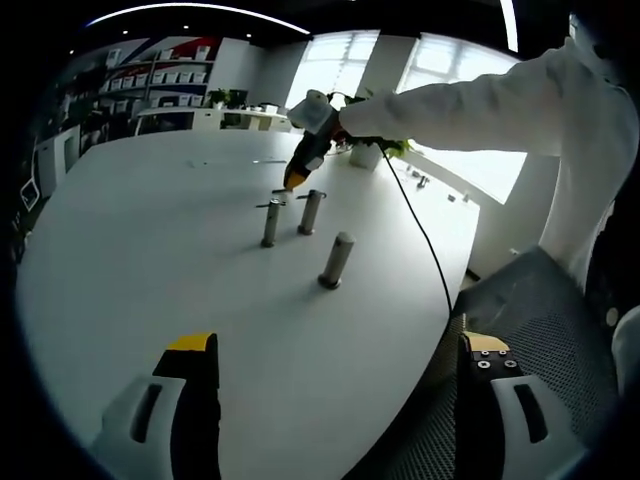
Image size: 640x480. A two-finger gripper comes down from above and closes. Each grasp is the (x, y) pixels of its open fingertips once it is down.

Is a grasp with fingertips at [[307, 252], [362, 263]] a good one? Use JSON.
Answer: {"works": true}

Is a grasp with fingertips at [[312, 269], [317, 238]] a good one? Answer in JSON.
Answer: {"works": false, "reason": "slips"}

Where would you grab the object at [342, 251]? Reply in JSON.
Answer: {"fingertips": [[325, 247], [348, 273]]}

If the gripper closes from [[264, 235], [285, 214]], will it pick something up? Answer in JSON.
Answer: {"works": true}

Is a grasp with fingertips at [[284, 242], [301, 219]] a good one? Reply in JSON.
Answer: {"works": false, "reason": "misses"}

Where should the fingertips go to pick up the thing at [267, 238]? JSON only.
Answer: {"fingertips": [[256, 223], [290, 222]]}

